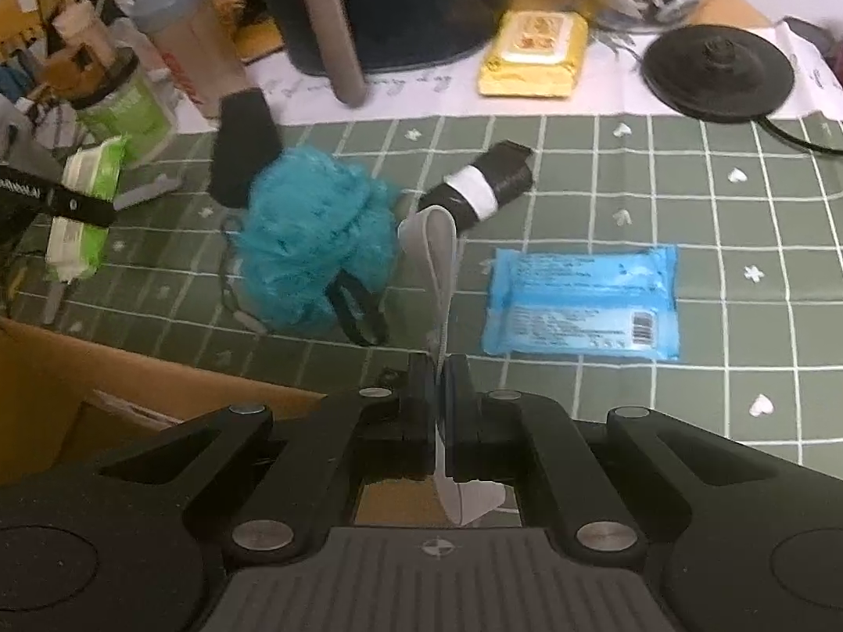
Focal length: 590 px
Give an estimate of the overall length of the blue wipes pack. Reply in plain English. I'd put the blue wipes pack at 5.0 in.
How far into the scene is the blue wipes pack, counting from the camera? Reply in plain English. The camera is 15.0 in from the blue wipes pack.
